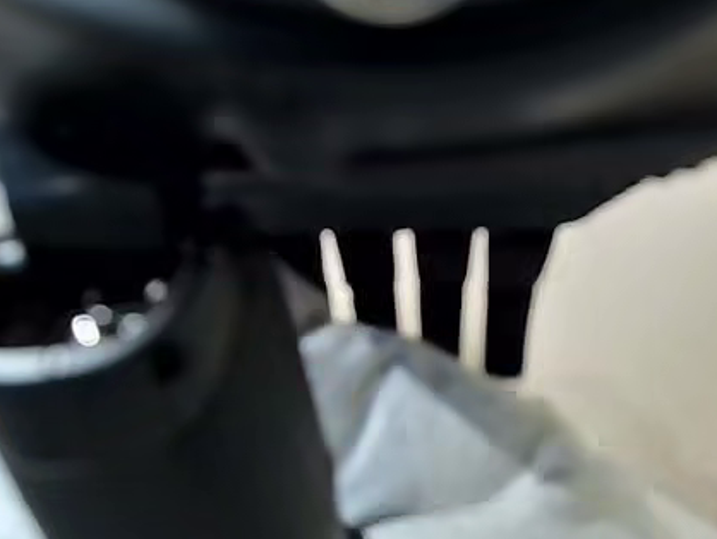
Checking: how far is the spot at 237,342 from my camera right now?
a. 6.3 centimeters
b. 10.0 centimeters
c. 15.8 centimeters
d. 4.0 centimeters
a
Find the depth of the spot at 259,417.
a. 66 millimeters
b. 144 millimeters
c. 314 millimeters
a
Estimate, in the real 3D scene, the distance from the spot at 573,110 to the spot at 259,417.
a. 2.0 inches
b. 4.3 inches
a
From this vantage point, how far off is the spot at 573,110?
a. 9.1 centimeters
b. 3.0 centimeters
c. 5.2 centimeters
c
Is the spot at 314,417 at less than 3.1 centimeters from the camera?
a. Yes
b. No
b
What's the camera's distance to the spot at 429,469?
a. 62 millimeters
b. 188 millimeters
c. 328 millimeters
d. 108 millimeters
d
